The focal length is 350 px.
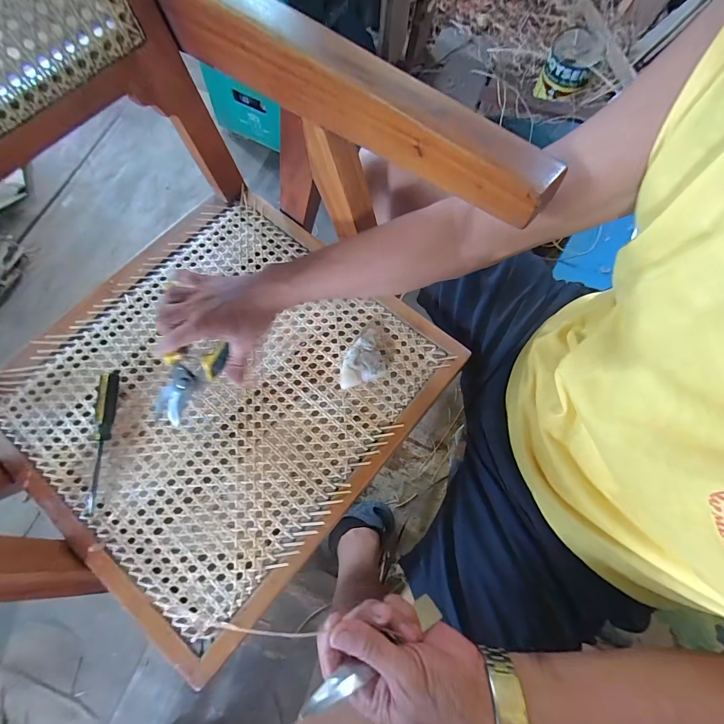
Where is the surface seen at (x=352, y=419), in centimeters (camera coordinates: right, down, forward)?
(-1.2, 7.5, 45.9)

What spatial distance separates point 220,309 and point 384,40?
1050mm

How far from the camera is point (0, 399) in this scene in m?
0.463

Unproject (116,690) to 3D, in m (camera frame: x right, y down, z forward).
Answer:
(-0.516, 0.690, 0.737)

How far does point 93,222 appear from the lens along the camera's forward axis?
110.2 centimetres

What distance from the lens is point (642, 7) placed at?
1343mm

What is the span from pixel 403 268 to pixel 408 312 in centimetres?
11.4

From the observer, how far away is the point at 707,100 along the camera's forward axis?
0.182m

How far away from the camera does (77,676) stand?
759 mm

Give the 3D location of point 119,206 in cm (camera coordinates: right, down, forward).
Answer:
(-77.7, -49.8, 112.5)

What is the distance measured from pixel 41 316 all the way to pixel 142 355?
2.309 ft

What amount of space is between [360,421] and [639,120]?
0.376m

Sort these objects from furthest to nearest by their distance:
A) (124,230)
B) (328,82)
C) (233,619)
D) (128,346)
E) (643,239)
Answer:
(124,230) > (128,346) > (233,619) > (328,82) > (643,239)

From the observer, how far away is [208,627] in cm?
39.0

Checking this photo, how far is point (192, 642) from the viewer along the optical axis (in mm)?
387

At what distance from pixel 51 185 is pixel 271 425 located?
4.308ft

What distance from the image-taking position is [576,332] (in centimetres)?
33.0

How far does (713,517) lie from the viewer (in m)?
0.187

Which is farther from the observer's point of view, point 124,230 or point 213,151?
point 124,230

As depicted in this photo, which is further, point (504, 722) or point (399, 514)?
point (399, 514)

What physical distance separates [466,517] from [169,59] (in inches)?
25.24

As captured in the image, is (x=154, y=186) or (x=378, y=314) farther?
(x=154, y=186)

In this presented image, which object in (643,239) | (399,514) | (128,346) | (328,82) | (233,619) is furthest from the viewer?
(399,514)
